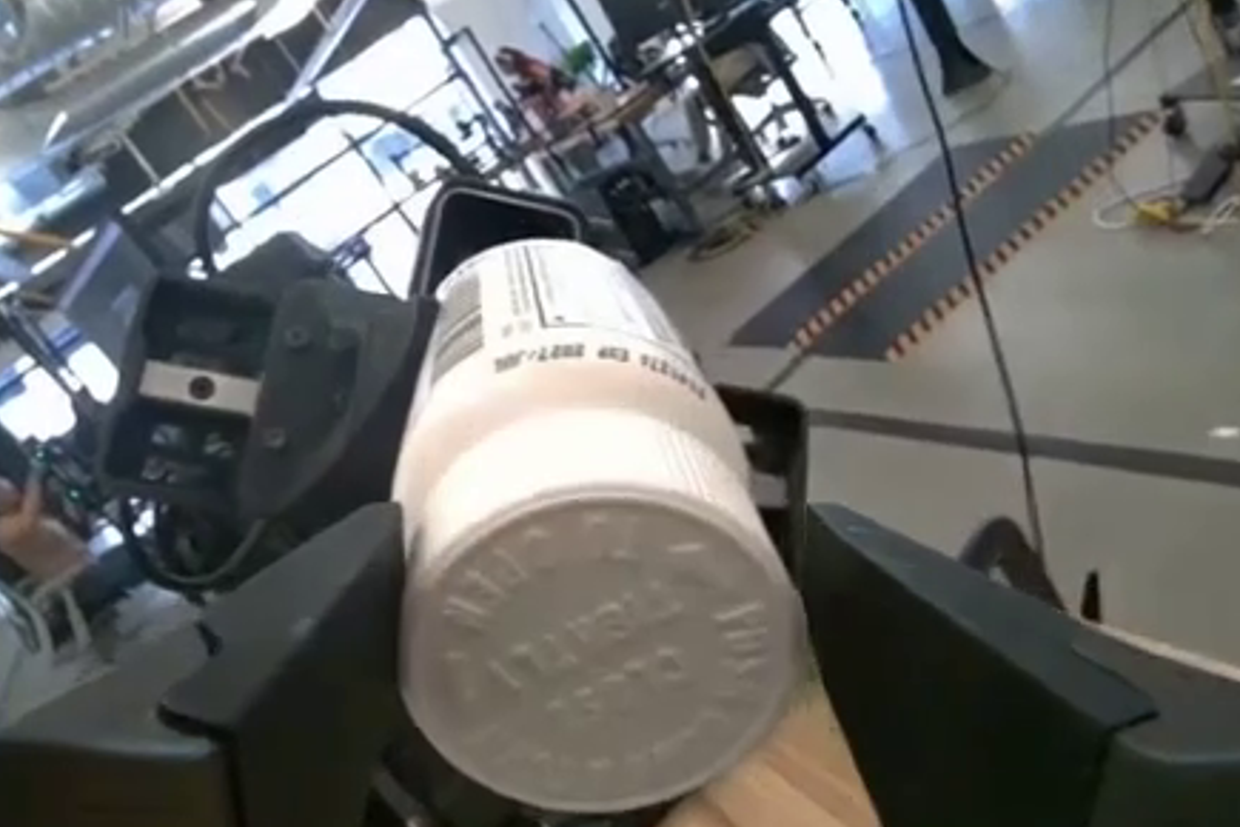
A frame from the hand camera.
1. Grasp planning: width of the white ribbed cap? Tell me briefly.
The white ribbed cap has a width of 4.0 cm.
